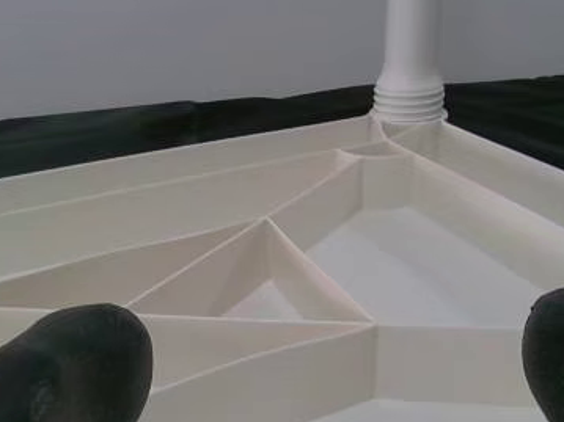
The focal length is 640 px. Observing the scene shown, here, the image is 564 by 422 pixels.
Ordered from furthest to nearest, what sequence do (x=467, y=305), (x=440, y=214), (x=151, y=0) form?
(x=151, y=0)
(x=440, y=214)
(x=467, y=305)

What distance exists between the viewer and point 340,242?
340mm

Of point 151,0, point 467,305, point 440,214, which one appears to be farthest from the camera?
point 151,0

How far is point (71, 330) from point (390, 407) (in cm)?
16.6

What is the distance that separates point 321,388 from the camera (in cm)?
22.4

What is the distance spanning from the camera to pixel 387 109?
0.425 m

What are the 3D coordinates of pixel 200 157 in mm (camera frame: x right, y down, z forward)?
(-48, -30, 378)

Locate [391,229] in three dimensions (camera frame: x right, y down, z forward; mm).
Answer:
(61, 11, 351)

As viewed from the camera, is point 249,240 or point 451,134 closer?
point 249,240

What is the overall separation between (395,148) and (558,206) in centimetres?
10.3

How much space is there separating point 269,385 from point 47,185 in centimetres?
19.6

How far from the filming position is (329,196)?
13.80 inches

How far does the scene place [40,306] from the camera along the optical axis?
26.0cm

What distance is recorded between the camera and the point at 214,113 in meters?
0.550

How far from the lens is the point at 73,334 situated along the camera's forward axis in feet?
0.273

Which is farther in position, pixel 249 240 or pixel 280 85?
pixel 280 85

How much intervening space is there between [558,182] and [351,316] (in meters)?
0.157

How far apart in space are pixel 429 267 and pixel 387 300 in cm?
3.9

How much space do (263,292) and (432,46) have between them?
0.222 metres

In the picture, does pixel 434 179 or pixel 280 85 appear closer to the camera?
pixel 434 179

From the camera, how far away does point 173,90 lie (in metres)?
0.615

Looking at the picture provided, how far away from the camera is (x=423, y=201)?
1.201 feet

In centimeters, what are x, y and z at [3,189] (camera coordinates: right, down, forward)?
(-15.0, -1.1, 34.4)
